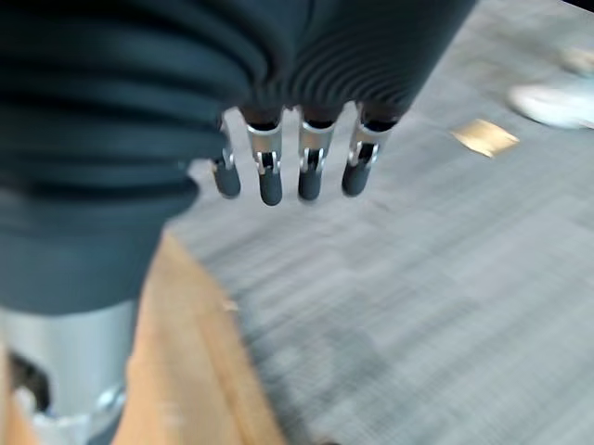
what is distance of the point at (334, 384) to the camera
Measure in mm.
506 millimetres
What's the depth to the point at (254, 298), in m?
0.604 metres
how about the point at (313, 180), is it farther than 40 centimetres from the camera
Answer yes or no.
no
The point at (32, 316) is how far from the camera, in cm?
7.3 centimetres
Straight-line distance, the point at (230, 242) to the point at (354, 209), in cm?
30.1 centimetres
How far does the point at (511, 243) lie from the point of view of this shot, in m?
0.602 metres
